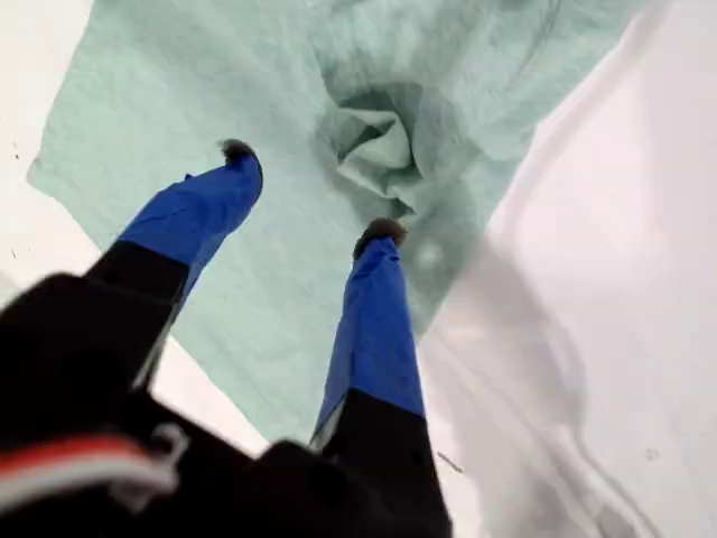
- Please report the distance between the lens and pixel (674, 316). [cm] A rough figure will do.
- Depth: 23 centimetres.
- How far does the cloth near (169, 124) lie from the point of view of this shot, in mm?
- Roughly 310 millimetres.
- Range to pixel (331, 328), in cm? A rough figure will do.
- Its depth is about 32 centimetres.
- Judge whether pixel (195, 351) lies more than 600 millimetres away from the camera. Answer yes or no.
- No.
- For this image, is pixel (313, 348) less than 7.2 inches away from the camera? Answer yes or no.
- No.
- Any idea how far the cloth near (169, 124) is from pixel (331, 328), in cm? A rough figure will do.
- Just about 15 centimetres.
